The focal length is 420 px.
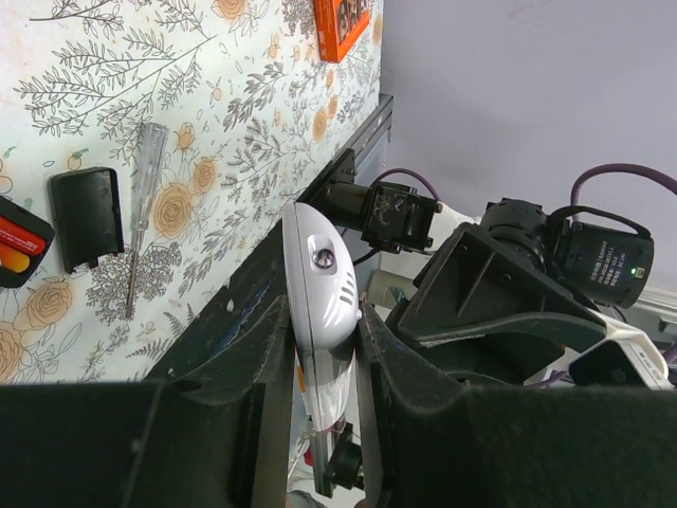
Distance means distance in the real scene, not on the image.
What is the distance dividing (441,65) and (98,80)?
592 mm

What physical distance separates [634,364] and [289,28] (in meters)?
0.388

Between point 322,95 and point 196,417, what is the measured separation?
0.500 m

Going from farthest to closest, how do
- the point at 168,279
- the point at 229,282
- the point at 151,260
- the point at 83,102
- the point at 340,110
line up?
the point at 340,110 → the point at 229,282 → the point at 168,279 → the point at 151,260 → the point at 83,102

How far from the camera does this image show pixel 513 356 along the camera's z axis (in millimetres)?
276

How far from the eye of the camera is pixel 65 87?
0.212 metres

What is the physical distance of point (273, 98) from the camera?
39.9cm

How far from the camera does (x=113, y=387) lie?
3.3 cm

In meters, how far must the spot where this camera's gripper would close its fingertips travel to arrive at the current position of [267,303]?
0.364

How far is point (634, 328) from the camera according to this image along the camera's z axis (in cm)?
24.9

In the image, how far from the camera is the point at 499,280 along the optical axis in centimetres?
24.4

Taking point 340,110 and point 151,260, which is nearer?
point 151,260

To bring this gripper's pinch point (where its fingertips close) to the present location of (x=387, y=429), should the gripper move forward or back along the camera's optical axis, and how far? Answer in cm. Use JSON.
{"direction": "back", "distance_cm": 8.2}

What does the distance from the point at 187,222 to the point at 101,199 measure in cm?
9.0

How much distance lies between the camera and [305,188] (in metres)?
0.524

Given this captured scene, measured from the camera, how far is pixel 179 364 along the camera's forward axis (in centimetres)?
37.4

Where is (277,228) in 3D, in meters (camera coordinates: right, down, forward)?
(-0.061, -0.034, 0.481)

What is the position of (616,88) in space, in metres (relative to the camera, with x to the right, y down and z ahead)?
(0.423, -0.250, 0.606)

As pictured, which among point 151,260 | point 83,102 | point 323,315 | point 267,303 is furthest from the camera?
point 267,303

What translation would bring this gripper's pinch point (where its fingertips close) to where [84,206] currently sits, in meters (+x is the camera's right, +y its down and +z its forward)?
(-0.139, -0.047, 0.085)

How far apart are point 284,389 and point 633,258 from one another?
11.49 inches

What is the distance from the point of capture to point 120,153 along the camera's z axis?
0.253 m

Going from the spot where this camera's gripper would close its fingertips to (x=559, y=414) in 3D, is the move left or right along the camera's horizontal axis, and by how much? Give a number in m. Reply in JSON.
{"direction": "right", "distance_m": 0.019}

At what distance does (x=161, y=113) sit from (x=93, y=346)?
161mm

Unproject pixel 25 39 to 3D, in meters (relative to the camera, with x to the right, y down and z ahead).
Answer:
(-0.141, -0.101, 0.190)

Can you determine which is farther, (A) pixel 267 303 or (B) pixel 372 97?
(B) pixel 372 97

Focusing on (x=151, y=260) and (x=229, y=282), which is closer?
(x=151, y=260)
